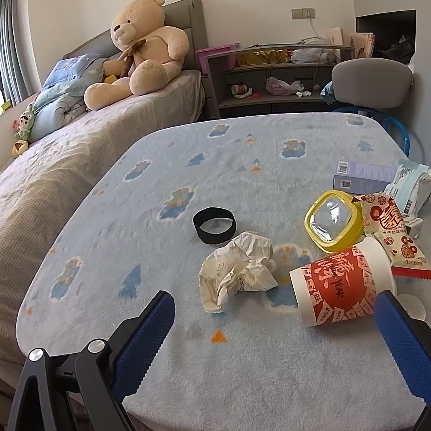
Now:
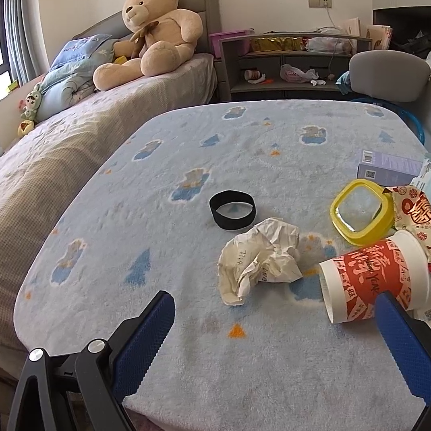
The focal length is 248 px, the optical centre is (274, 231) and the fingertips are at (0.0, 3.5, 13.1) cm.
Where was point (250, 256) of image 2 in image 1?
[227, 268]
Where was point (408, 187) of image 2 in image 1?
[377, 194]
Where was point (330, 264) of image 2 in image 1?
[299, 272]
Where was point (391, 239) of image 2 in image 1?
[357, 245]
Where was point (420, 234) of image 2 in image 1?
[387, 239]
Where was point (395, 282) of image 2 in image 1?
[359, 286]
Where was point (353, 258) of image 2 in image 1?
[319, 265]
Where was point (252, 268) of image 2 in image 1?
[228, 278]
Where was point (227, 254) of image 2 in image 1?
[207, 267]
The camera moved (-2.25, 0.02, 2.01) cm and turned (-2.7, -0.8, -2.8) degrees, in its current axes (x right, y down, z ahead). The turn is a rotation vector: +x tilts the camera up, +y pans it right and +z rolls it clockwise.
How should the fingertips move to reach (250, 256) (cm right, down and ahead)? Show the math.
In image 1: (227, 268)
Lens distortion: small
Corrected for the turn = (227, 268) rotated by (2.7, 0.8, 2.8) degrees = (229, 254)
Parallax in x = 229 − 250 = -21 px
Pixels from centre = 229 − 274 = -45 px
Depth = (focal length × move right − pixels from centre × move ahead) ÷ parallax = (248 × (-2.25) − (-45) × 2.01) ÷ (-21) = (-558 − (-90.45)) ÷ (-21) = -467.55 ÷ (-21) = 22.3 cm
Right of the camera = (x − centre x) × depth ÷ focal length = (250 − 274) × 22.3 ÷ 248 = -2.2 cm
Down from the camera = (y − centre y) × depth ÷ focal length = (256 − 231) × 22.3 ÷ 248 = 2.2 cm
Offset = (right, down, depth) − fingertips = (-2.2, 2.2, 22.3) − (0.0, 3.5, 13.1) = (-2.2, -1.3, 9.2) cm
Between the fingers? no
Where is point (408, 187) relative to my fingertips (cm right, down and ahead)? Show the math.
In image 1: (377, 194)
Lens distortion: too large to triangulate
Depth ≈ 22.6 cm
Right of the camera ≈ 13.8 cm
Down from the camera ≈ -4.6 cm
Offset = (right, down, depth) − fingertips = (13.8, -4.6, 22.6) − (0.0, 3.5, 13.1) = (13.8, -8.1, 9.5) cm
Between the fingers? no
